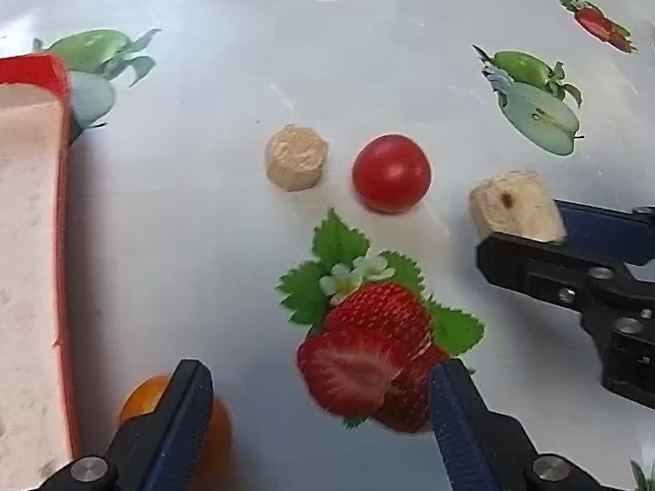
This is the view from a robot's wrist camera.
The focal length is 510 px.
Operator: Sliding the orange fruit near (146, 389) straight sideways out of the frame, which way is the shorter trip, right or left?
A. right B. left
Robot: B. left
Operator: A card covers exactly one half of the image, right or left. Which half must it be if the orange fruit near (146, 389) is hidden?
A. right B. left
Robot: B. left
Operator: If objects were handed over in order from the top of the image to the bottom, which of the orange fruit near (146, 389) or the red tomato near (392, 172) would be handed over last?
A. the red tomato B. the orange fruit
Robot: B. the orange fruit
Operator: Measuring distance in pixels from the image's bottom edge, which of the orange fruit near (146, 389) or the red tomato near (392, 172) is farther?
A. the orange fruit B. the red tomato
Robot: B. the red tomato
